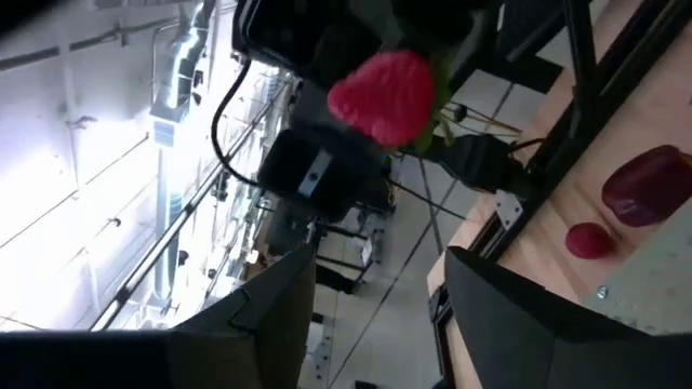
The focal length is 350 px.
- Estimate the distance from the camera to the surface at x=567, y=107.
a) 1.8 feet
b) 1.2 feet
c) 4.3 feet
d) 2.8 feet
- a
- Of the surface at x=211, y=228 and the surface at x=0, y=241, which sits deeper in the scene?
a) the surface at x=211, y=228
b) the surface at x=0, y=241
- a
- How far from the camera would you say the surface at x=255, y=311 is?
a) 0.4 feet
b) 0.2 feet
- b
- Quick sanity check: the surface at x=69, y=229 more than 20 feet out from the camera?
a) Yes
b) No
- b
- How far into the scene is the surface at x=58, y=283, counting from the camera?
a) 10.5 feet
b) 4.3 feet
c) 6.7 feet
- a
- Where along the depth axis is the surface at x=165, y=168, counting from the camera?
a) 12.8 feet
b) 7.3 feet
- a
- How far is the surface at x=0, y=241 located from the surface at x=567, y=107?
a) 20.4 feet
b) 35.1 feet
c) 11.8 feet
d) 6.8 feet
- c
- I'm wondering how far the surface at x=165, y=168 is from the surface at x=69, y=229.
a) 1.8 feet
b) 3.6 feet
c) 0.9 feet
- b
